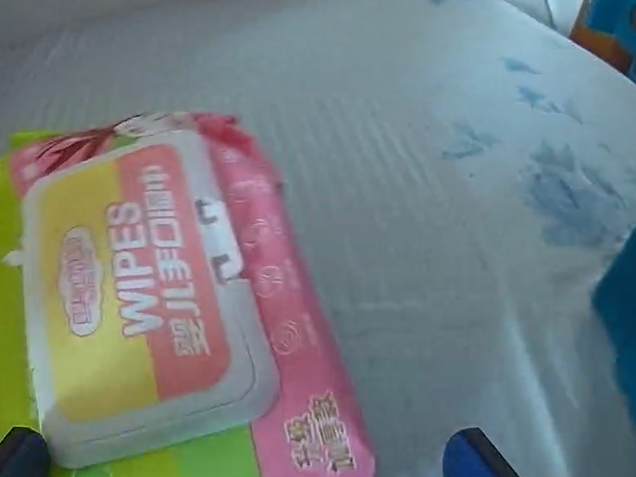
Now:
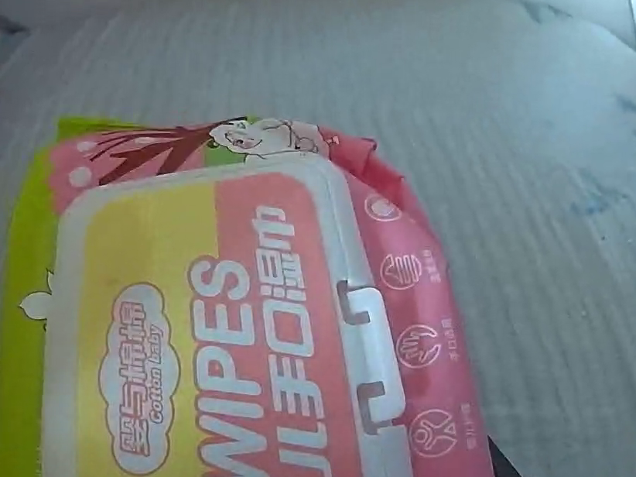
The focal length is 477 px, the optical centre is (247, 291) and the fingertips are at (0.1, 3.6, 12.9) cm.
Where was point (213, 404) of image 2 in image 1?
[125, 284]
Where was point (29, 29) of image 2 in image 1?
out of view
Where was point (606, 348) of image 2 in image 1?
[470, 257]
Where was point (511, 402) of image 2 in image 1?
[379, 299]
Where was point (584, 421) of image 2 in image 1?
[446, 312]
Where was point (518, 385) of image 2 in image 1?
[386, 287]
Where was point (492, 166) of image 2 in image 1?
[371, 128]
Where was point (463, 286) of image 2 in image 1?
[339, 221]
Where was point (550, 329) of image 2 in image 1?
[416, 245]
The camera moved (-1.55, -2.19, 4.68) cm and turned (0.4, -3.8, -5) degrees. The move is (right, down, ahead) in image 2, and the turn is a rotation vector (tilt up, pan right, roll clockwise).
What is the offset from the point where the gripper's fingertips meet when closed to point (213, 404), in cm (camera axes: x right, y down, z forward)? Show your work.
In image 1: (125, 284)
Lens distortion: small
Corrected for the turn = (125, 284) rotated by (-0.4, 3.8, 5) degrees = (159, 278)
Parallax in y = 278 - 404 = -126 px
Pixels from centre = 278 - 291 = -13 px
Depth = (focal length * move down - pixels from centre * move ahead) / parallax = (477 * (-2.19) - (-13) * 4.68) / (-126) = (-1044.63 - (-60.84)) / (-126) = -983.79 / (-126) = 7.8 cm
Right of the camera = (x - centre x) * depth / focal length = (213 - 247) * 7.8 / 477 = -0.6 cm
Down from the camera = (y - centre y) * depth / focal length = (404 - 291) * 7.8 / 477 = 1.8 cm
From the fingertips = (right, down, depth) - fingertips = (-0.6, 1.8, 7.8) - (0.1, 3.6, 12.9) = (-0.7, -1.8, -5.1) cm
Would the fingertips close on that exact spot? no
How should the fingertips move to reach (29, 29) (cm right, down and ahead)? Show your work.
In image 1: out of view, so can't triangulate
Estimated depth ≈ 23.8 cm
Right of the camera ≈ -13.3 cm
Down from the camera ≈ -16.1 cm
From the fingertips = (right, down, depth) - fingertips = (-13.3, -16.1, 23.8) - (0.1, 3.6, 12.9) = (-13.4, -19.7, 10.9) cm
Would the fingertips close on that exact spot? no
